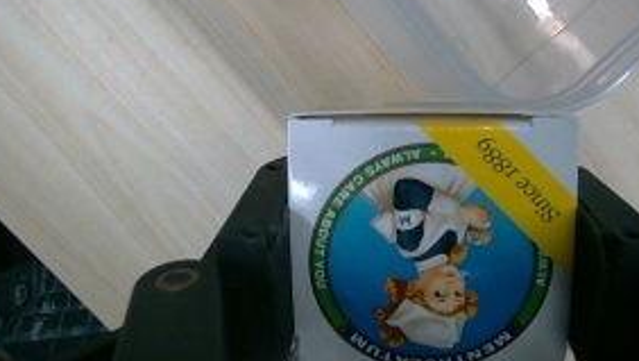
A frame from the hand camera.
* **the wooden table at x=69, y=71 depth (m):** 0.244
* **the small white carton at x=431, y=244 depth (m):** 0.073
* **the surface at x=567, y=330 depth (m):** 0.074
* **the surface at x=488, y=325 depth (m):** 0.074
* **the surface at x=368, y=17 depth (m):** 0.236
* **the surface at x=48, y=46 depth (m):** 0.243
